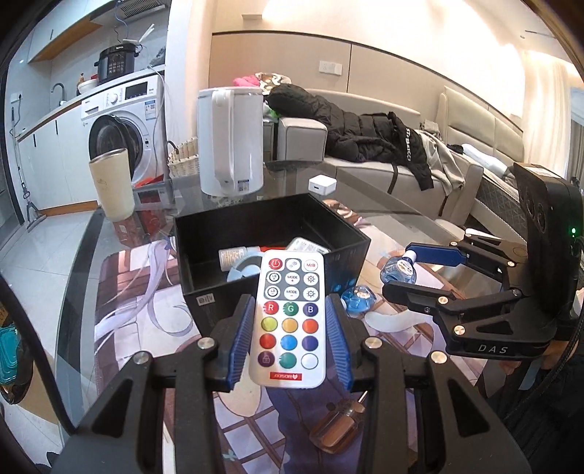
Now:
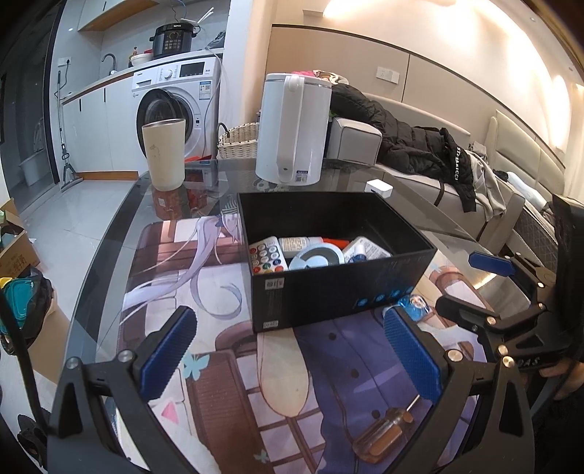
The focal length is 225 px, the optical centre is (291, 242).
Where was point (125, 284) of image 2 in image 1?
[94, 316]
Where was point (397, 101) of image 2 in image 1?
[342, 92]
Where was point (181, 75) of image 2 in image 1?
[127, 97]
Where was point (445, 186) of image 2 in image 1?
[399, 168]
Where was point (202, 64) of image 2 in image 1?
[145, 84]
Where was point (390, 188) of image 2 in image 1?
[333, 182]
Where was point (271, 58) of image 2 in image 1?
[213, 67]
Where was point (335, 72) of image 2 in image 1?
[277, 72]
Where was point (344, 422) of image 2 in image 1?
[299, 417]
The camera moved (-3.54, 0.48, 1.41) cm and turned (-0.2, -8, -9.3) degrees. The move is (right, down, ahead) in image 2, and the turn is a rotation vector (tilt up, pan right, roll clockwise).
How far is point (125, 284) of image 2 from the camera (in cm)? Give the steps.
Match in image 1: (94, 316)
Lens distortion: too large to triangulate
Estimated depth ≈ 19.4 cm
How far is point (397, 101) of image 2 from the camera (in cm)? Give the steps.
Match in image 1: (342, 92)
Lens distortion: too large to triangulate
Estimated depth ≈ 125.6 cm
